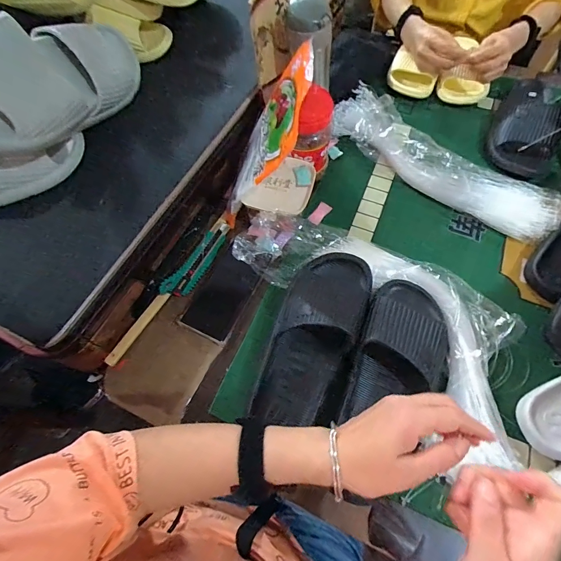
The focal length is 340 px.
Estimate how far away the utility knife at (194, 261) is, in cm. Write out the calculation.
Opposite edges: (225, 220), (158, 294)
Real span parallel to the image plane ≈ 15.8 cm
Span in pixels = √((225 - 158)² + (294 - 220)²) = 100 px
Depth = focal length × real span / span in pixels = 340 × 15.8 / 100 = 53.7 cm
